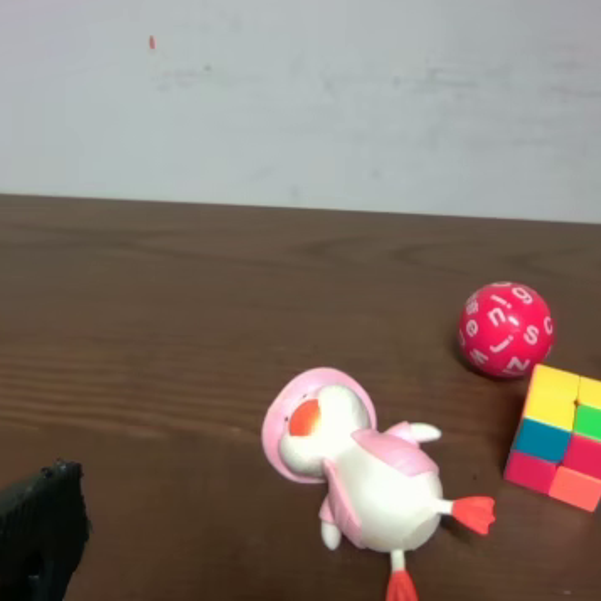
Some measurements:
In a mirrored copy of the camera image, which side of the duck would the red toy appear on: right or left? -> Left
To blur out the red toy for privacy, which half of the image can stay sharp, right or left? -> Left
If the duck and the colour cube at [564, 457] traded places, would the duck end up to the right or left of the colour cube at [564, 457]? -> Right
